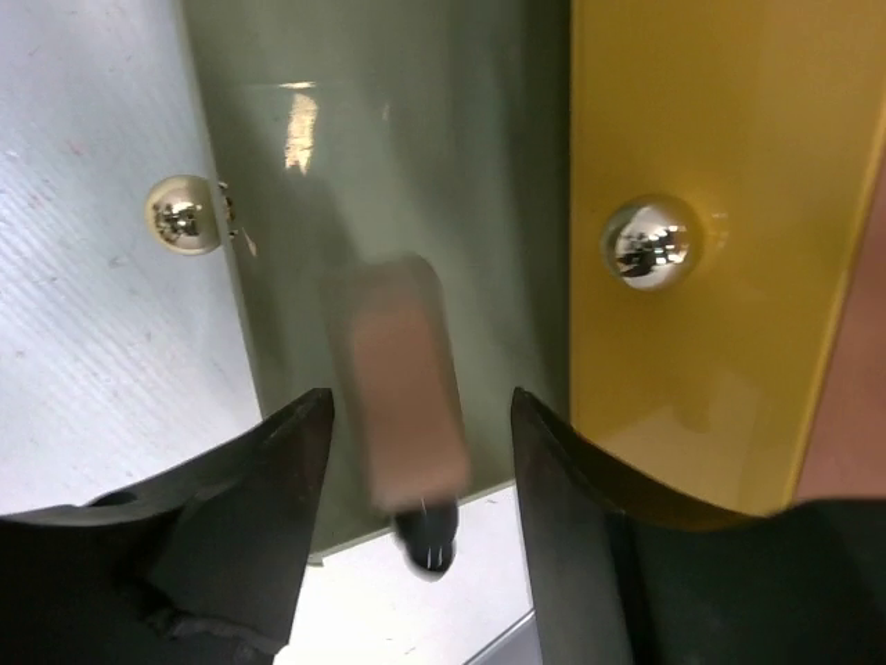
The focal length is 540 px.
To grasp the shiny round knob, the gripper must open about 0.7 in.
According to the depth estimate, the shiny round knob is 6.0 in from the camera.
